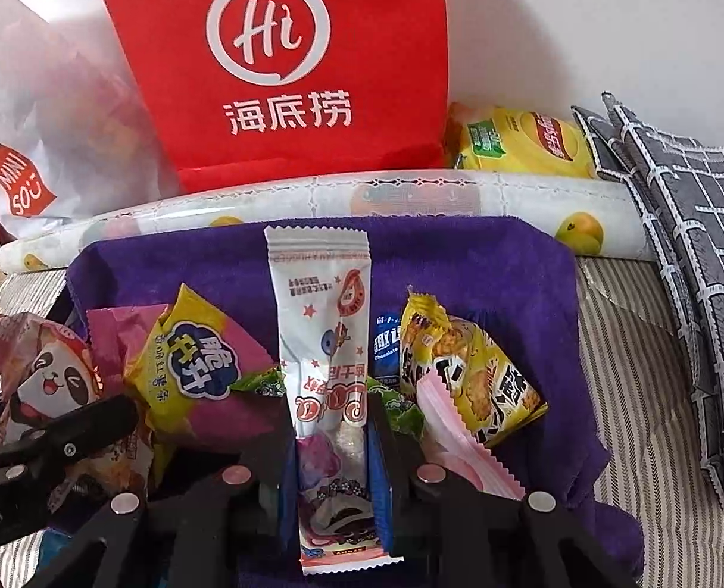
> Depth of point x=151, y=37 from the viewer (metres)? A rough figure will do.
Somewhere near 0.18 m.
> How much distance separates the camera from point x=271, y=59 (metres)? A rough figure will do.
I'd say 0.20 m.
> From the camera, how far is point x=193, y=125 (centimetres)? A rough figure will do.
Estimated at 24 cm.
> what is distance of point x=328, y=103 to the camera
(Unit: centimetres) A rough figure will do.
That's 22 cm.
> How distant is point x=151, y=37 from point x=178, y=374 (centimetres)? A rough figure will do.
About 23 cm, straight-line.
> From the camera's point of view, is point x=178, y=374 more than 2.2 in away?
Yes.
